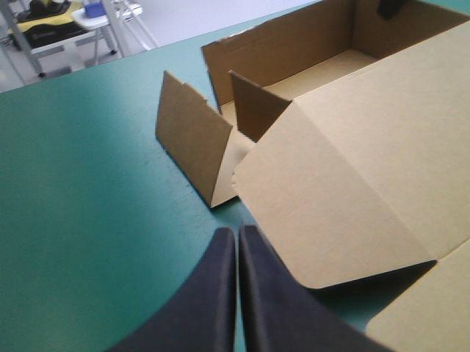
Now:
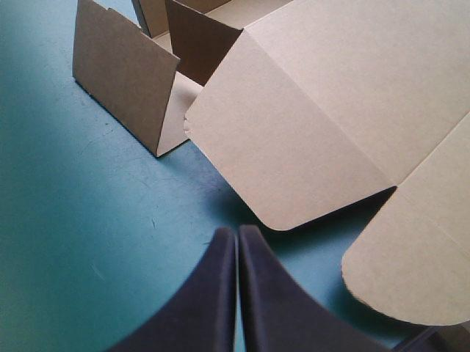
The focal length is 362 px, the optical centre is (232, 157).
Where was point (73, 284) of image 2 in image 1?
hidden
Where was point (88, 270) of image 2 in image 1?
hidden
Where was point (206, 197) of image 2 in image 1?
hidden
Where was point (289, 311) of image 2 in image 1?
on the gripper
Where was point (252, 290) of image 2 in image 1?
on the gripper
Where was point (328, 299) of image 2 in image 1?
out of view
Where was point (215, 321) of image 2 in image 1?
on the gripper
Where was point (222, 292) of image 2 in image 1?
on the gripper
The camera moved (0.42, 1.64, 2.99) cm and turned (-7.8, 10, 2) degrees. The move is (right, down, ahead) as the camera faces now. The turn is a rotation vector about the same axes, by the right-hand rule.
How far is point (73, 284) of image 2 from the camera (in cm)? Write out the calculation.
Match in image 1: hidden, so can't triangulate
Depth: about 27.7 cm
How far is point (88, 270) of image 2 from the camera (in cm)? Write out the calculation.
Match in image 1: hidden, so can't triangulate
Depth: about 28.4 cm
